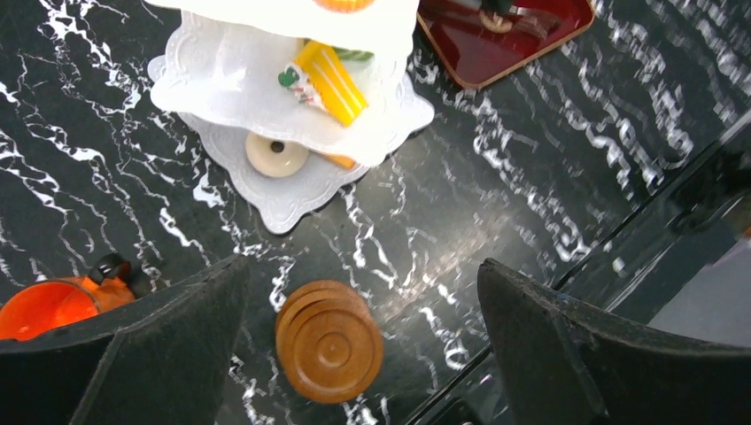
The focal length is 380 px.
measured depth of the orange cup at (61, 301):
394 millimeters
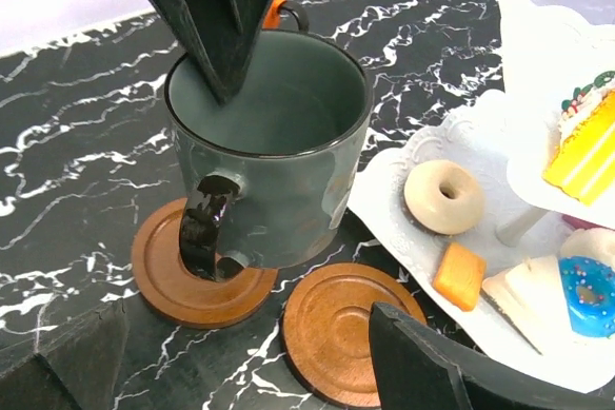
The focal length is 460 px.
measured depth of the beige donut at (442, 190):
394 millimeters
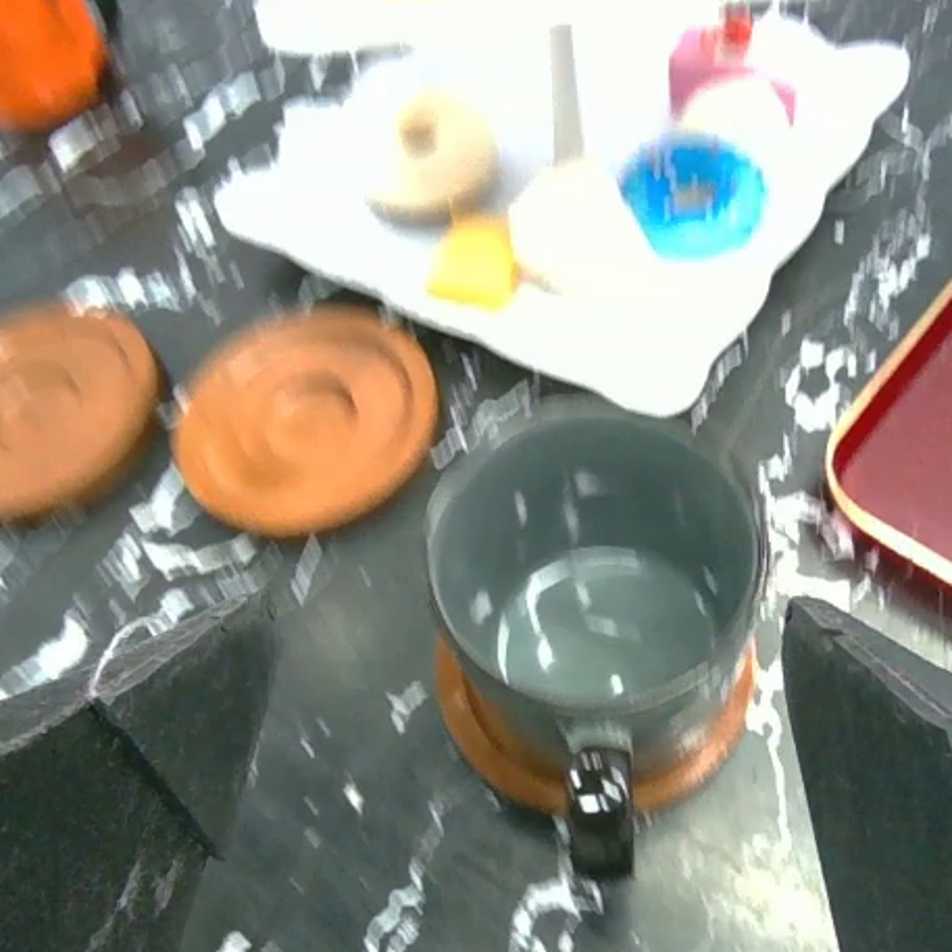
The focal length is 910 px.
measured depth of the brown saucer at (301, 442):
369 millimeters
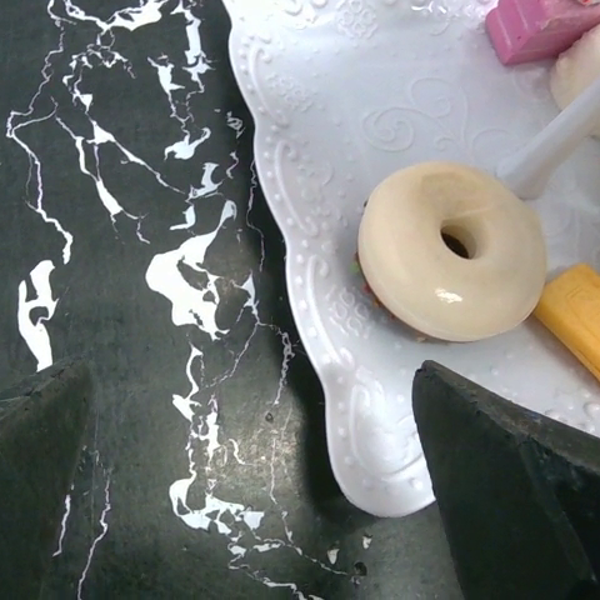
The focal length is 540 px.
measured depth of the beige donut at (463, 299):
180 millimeters
